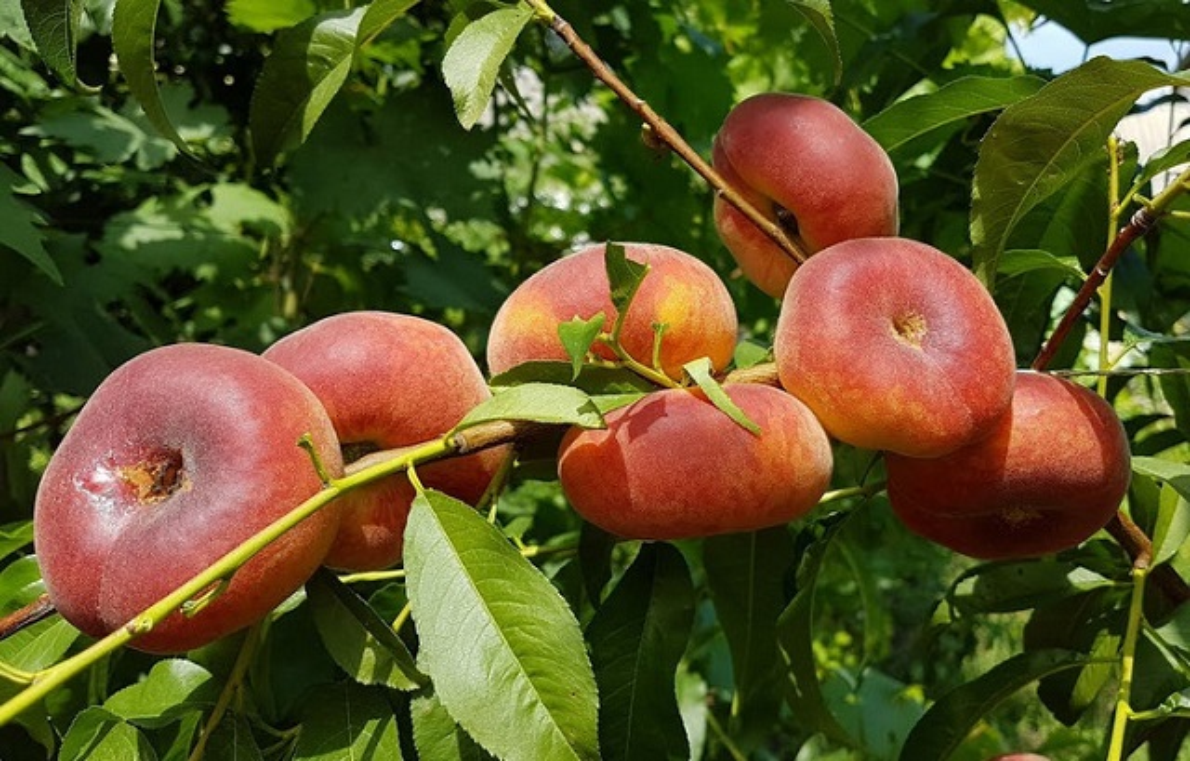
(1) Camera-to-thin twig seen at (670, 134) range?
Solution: Approximately 51.1 cm.
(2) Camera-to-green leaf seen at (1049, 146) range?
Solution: Approximately 49.1 cm.
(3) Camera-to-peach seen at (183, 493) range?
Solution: Approximately 43.1 cm.
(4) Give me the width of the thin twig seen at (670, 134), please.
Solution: 0.4 cm
